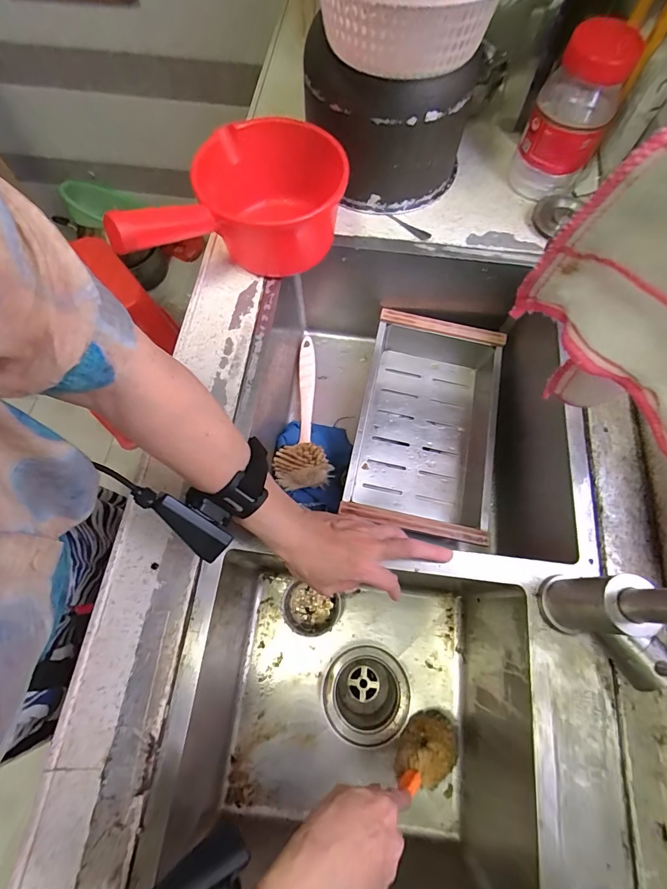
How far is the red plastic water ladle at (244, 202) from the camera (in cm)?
48.0
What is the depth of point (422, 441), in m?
0.577
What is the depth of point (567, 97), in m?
0.468
